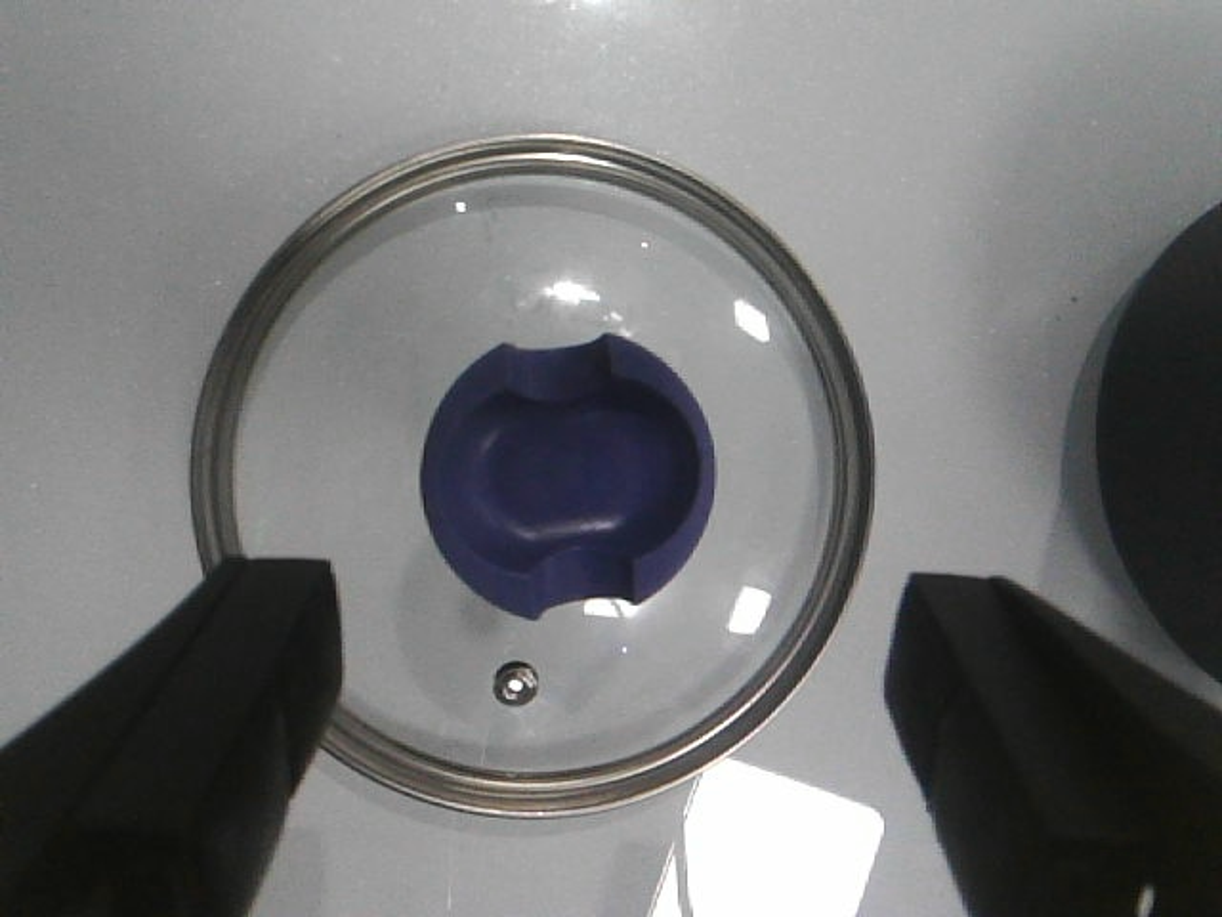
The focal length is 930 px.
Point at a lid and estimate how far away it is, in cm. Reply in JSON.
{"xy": [531, 383], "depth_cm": 19.9}
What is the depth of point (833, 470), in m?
0.261
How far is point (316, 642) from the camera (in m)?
0.096
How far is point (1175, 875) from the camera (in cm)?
6.8
